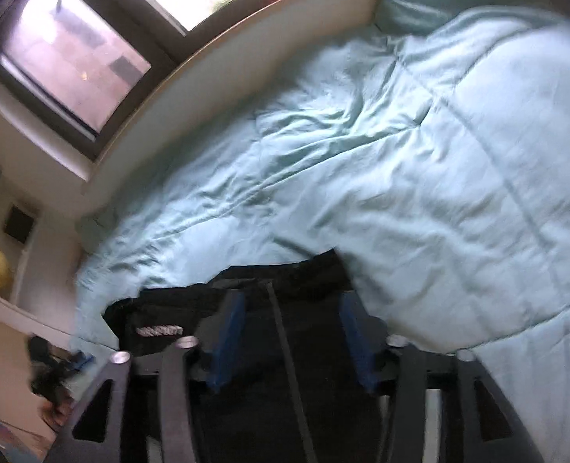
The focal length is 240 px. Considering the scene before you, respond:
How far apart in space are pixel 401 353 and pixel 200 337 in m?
0.072

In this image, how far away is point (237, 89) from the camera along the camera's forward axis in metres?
0.584

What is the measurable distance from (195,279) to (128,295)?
0.916 ft

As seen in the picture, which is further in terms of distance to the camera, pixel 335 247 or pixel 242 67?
pixel 242 67

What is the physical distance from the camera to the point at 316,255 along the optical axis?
1.025 feet

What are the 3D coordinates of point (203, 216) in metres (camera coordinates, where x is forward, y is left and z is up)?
(0.529, 0.184, 0.034)

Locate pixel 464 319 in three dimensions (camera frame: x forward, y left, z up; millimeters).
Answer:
(191, -188, -93)

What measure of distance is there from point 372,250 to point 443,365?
22.8cm

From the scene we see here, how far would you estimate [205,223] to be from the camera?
1.691 feet

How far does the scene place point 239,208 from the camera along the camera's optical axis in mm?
472

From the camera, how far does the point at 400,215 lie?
0.275 m

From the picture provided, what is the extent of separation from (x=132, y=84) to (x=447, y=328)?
1066 millimetres

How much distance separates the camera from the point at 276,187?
42.8 centimetres

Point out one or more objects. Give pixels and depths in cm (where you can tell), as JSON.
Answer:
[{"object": "window", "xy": [71, 55]}, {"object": "pale headboard", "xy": [235, 51], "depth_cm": 48.0}, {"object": "quilt", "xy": [431, 169], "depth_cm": 26.4}]

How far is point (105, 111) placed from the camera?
2.291 ft

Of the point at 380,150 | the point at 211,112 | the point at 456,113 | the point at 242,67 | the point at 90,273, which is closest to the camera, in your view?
the point at 456,113

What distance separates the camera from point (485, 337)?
167 millimetres

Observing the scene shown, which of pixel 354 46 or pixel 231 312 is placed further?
pixel 354 46
